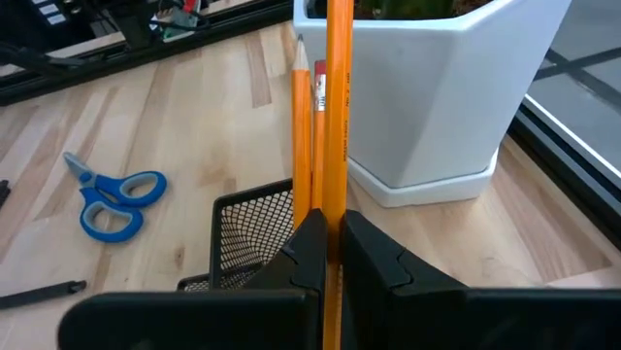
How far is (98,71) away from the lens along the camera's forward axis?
1.600 ft

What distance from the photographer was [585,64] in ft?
4.826

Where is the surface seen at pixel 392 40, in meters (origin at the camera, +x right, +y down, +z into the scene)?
(0.035, -0.054, 0.130)

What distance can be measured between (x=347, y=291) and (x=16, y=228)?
0.363m

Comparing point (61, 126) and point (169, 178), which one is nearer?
point (169, 178)

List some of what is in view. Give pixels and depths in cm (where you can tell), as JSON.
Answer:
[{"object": "pencil", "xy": [339, 107], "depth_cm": 9.6}, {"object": "organizer", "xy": [254, 228]}]

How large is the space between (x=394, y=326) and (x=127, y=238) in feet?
0.856

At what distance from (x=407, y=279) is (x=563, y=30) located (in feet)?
7.339

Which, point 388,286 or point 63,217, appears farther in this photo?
point 63,217

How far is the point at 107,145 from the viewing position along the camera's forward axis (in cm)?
36.6

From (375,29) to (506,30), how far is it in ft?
0.175

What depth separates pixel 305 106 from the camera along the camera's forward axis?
12.5cm

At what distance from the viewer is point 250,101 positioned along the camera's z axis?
361 mm

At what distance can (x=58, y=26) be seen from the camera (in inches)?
55.32

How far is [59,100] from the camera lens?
1.548 feet

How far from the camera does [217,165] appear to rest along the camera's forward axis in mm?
302

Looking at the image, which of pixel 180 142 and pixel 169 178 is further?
pixel 180 142

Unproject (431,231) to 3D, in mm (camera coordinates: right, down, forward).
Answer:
(83, 40, 213)
